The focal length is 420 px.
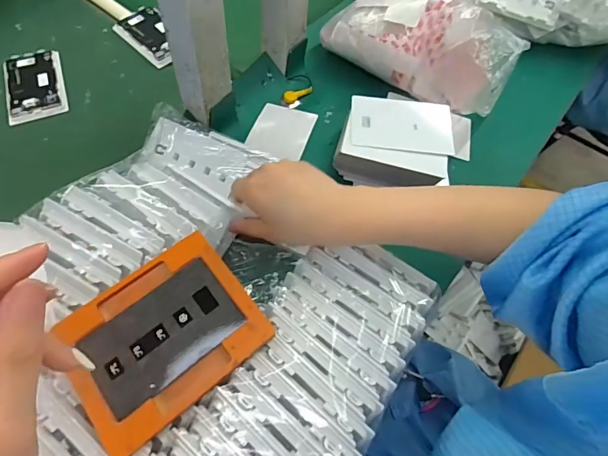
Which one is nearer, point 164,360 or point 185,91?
point 164,360

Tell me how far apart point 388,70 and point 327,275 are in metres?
0.253

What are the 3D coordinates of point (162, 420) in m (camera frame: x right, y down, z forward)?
(-0.097, 0.130, 0.302)

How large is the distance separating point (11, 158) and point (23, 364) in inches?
15.53

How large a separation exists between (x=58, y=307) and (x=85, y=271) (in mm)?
33

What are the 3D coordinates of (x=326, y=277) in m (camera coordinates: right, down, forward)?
(0.018, 0.040, 0.359)

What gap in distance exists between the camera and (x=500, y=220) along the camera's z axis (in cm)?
32.4

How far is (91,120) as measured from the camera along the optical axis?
48.1cm

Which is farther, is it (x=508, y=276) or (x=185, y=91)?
(x=185, y=91)

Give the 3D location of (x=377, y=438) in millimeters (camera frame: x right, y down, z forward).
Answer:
(76, 216, 467)

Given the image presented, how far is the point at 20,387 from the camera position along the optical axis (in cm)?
15.7

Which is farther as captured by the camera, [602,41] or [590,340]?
[602,41]

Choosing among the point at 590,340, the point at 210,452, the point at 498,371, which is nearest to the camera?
the point at 590,340

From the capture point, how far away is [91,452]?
0.299m

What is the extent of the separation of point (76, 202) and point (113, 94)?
18.3 cm

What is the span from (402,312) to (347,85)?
28.3cm

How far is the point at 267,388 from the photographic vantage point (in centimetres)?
32.4

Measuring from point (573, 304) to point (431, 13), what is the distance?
32.1cm

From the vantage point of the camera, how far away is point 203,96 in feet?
1.339

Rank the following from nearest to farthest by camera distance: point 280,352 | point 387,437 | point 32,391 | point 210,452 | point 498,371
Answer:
point 32,391
point 210,452
point 280,352
point 387,437
point 498,371

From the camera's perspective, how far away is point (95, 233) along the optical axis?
0.365 m

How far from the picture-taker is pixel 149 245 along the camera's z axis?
369 millimetres

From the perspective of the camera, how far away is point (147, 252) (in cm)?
36.6
